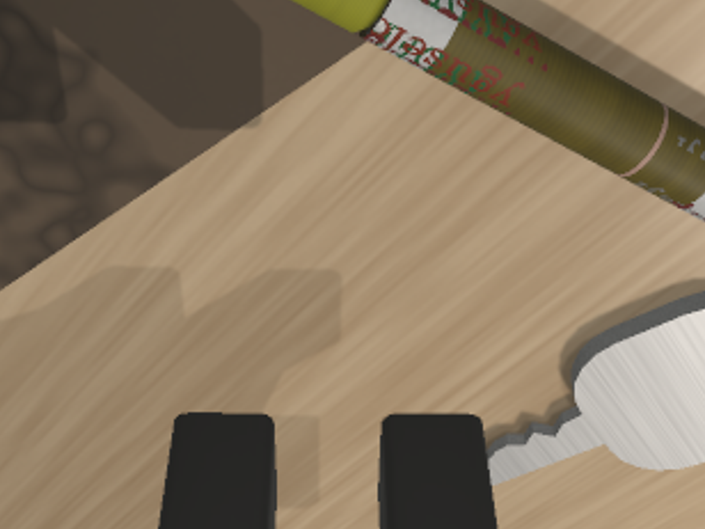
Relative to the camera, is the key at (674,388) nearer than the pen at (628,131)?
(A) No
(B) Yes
A
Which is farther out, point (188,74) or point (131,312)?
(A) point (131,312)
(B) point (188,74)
A
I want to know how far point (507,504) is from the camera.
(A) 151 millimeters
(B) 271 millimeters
A
